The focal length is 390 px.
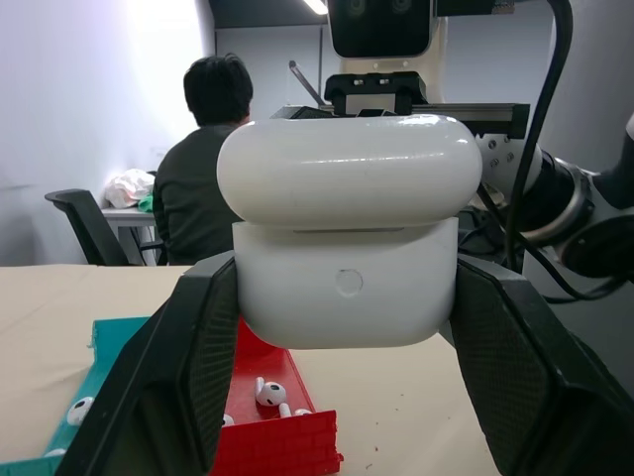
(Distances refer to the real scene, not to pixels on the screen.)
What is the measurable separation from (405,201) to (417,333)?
0.03 metres

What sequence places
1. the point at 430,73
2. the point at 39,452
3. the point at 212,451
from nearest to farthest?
the point at 212,451 < the point at 430,73 < the point at 39,452

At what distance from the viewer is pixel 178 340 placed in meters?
0.06

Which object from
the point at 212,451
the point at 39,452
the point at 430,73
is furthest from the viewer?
the point at 39,452

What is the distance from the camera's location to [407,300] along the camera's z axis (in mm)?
85

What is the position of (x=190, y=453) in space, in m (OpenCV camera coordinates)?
(-0.021, 0.036, 0.065)

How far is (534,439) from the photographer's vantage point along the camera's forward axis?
6.2cm

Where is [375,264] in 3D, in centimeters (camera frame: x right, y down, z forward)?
(1.3, 0.6, 8.5)

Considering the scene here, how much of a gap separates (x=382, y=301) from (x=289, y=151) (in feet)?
0.12

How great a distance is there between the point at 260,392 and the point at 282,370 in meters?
0.05

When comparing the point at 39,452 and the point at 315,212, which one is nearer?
the point at 315,212

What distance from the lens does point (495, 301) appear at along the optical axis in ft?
0.24

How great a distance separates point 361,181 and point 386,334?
0.04m

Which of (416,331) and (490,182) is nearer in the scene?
(416,331)

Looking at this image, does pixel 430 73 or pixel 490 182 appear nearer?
pixel 430 73

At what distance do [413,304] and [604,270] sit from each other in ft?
0.84

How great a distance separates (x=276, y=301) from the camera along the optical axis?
8.7 cm

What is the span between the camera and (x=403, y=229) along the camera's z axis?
8.5 cm

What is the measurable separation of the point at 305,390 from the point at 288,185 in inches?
9.39

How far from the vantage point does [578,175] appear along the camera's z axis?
252 mm

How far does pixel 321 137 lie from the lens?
79mm

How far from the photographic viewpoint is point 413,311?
0.280 feet

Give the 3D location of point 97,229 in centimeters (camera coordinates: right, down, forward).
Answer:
(-51.2, -2.0, 91.6)
